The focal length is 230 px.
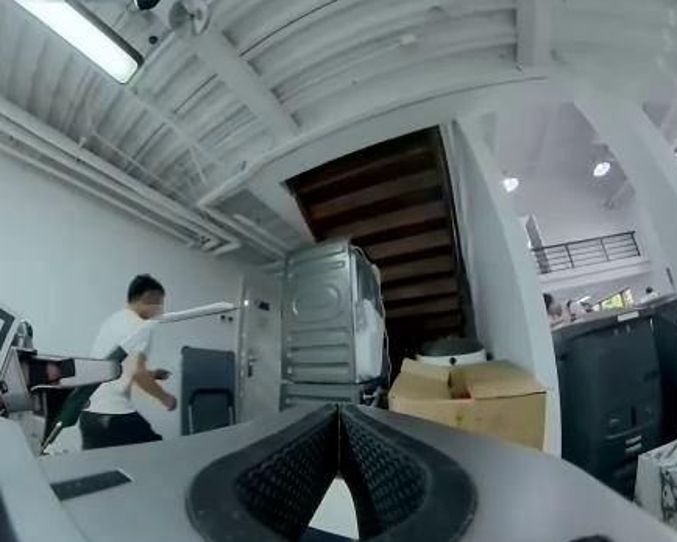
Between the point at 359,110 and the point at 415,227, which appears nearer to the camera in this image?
the point at 359,110

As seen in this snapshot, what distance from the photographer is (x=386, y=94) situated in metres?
1.32

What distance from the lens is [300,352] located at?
1.28 metres

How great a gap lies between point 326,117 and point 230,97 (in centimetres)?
67.2

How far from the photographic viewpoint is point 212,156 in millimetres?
1545

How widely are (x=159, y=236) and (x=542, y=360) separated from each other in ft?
9.79

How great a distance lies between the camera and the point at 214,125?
59.15 inches

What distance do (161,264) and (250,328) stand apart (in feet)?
4.30

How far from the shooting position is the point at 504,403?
0.56 metres

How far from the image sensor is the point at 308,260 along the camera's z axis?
1.46 metres

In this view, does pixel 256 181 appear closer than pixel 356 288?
No

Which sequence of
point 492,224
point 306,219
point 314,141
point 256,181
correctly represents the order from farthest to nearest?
point 306,219
point 256,181
point 314,141
point 492,224

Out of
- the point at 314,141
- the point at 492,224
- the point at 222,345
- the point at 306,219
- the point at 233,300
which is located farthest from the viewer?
the point at 233,300

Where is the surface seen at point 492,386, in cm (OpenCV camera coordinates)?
(54.3, 40.6, 68.4)

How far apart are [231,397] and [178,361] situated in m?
0.66

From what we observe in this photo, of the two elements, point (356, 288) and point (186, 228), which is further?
point (186, 228)

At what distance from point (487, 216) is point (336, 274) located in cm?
94.0

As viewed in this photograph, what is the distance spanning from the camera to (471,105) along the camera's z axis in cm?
117.8

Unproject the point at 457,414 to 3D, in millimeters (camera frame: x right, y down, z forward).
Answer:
(377, 453, 619)

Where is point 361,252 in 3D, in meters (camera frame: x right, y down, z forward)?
(0.140, -0.117, 1.457)

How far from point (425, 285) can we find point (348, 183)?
50.14 inches

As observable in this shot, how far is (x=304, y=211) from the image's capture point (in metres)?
2.10

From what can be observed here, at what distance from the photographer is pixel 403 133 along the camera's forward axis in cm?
142.2
